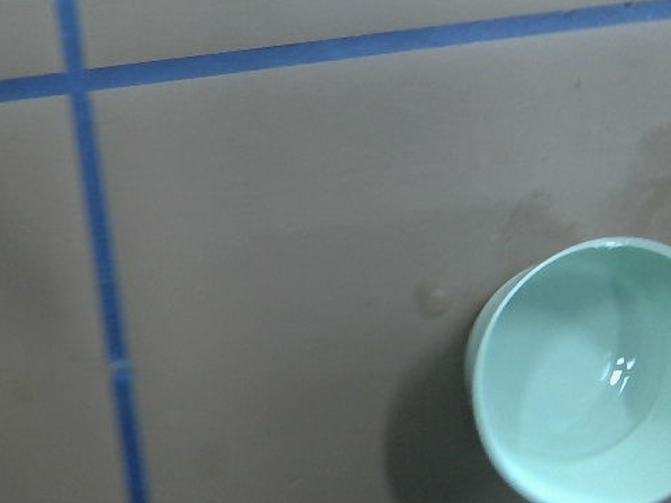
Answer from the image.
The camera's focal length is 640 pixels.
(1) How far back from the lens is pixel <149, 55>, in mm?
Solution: Roughly 295 mm.
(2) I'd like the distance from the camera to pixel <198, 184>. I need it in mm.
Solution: Roughly 300 mm.
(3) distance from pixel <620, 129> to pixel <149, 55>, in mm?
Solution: Roughly 229 mm.
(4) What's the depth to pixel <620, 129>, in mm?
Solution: Roughly 326 mm.
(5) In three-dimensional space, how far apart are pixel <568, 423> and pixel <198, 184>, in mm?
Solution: Roughly 214 mm.
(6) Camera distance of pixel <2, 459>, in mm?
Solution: Roughly 291 mm.
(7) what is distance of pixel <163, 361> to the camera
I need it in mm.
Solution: Roughly 300 mm.
